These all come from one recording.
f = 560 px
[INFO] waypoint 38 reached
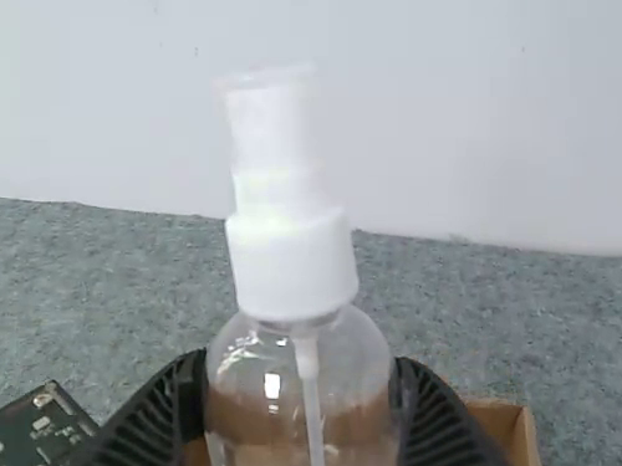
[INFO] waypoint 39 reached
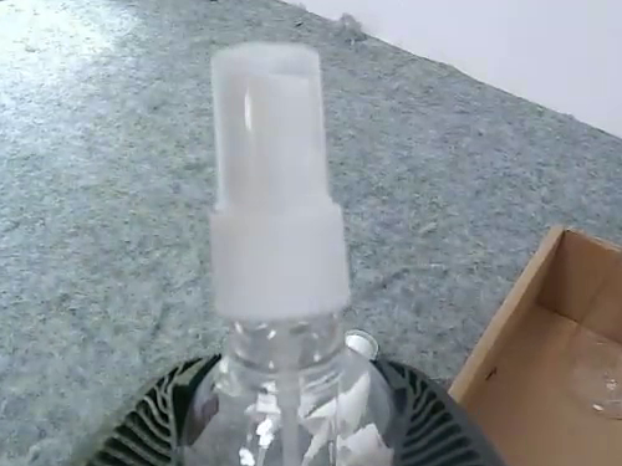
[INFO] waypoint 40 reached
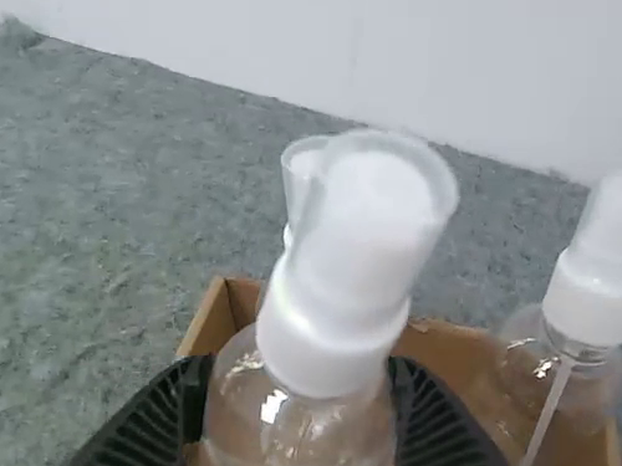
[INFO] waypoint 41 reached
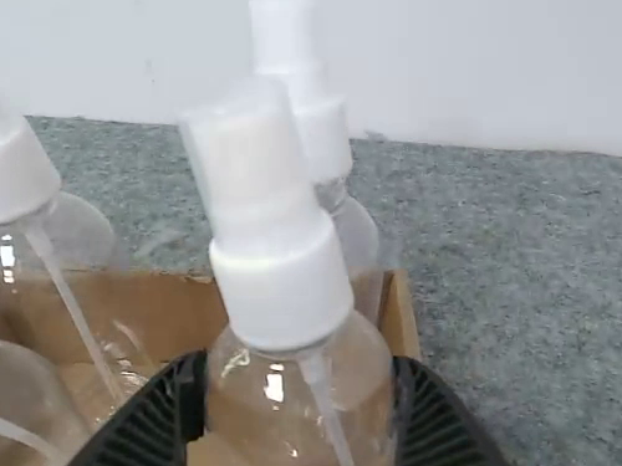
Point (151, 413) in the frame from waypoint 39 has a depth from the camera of 101 mm.
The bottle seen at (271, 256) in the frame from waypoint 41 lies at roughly 94 mm from the camera.
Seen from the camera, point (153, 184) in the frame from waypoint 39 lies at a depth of 396 mm.
